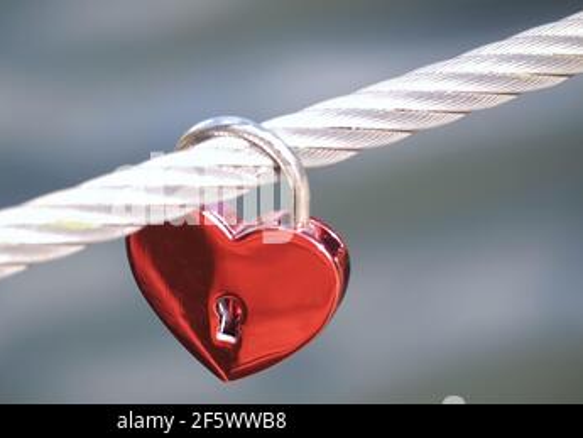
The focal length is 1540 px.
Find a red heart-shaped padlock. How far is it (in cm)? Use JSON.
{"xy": [240, 288], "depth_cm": 27.8}
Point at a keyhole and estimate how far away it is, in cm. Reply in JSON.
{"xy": [230, 318], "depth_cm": 28.0}
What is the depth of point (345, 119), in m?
0.258
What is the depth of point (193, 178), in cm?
24.9
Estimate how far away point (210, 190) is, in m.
0.251
